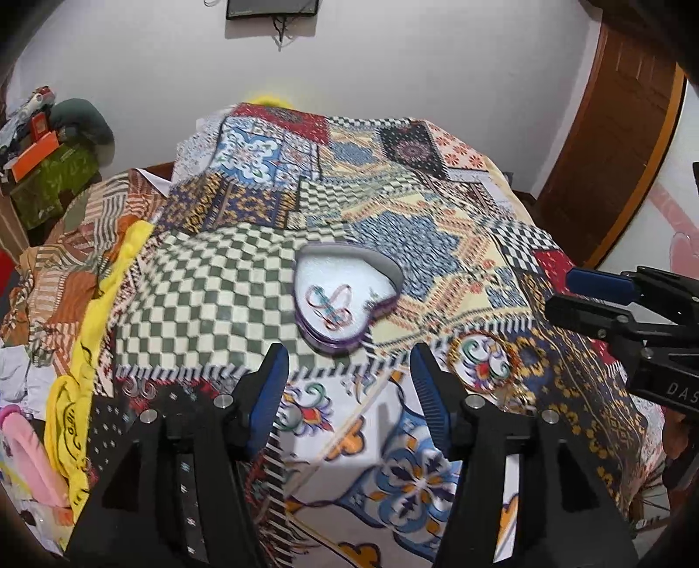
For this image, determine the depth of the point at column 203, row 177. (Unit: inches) 14.4 in.
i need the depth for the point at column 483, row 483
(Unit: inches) 1.8 in or so.
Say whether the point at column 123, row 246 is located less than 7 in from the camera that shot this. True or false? False.
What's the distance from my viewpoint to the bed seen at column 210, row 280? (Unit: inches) The camera is 9.2 in from the bed seen at column 210, row 280.
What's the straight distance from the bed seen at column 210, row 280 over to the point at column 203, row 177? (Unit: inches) I get 9.4 in.
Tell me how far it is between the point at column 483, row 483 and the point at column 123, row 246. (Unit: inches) That's roughly 20.9 in.
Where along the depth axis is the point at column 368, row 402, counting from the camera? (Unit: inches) The depth is 7.6 in.
